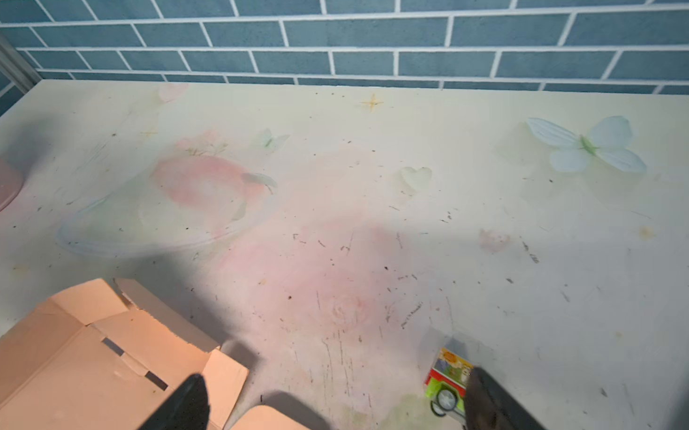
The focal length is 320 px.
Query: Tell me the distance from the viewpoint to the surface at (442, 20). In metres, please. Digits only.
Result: 0.381
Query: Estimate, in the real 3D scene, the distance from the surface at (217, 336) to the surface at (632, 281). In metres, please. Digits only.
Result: 0.364
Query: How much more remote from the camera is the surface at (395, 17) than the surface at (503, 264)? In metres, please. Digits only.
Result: 0.089
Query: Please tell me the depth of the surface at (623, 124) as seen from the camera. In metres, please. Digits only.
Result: 0.373
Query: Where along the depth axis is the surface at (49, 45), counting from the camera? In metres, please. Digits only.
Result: 0.542
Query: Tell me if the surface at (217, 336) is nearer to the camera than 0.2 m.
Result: nope
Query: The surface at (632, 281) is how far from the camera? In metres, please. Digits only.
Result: 0.281
